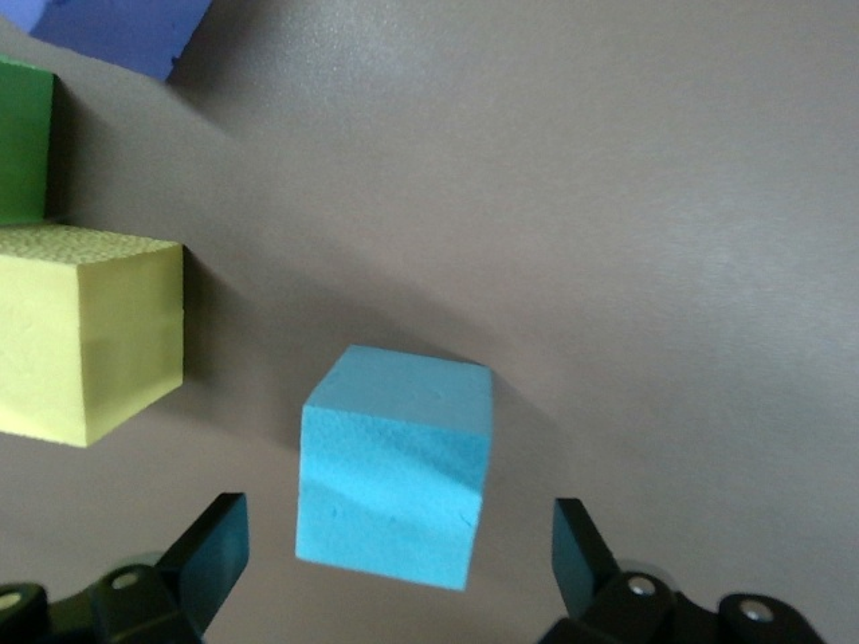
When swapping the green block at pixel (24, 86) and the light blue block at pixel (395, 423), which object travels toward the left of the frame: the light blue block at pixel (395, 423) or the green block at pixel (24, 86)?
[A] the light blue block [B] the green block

[A] the light blue block

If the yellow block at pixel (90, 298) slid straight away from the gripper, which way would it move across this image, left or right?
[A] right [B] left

[B] left

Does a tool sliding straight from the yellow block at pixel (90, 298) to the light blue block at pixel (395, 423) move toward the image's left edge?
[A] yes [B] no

[B] no

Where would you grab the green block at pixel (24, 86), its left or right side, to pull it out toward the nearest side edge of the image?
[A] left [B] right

[A] left

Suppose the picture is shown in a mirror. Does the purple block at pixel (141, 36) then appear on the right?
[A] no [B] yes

[B] yes

